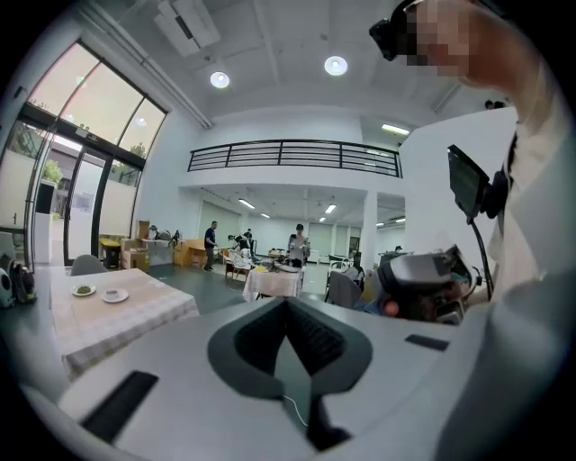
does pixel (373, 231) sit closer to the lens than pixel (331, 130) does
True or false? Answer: true
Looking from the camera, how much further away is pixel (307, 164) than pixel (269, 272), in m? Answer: The depth gap between pixel (269, 272) and the farther pixel (307, 164) is 1.31 metres.
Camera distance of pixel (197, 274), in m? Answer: Seen from the camera, pixel (197, 274) lies at a depth of 2.94 metres.
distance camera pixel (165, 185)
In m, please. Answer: The distance from the camera to pixel (165, 185) comes out to 2.88 metres.
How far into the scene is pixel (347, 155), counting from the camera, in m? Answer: The range from the camera to pixel (347, 155) is 2.89 metres.
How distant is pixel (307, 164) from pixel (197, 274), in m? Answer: Between pixel (197, 274) and pixel (307, 164), the distance is 3.79 metres.
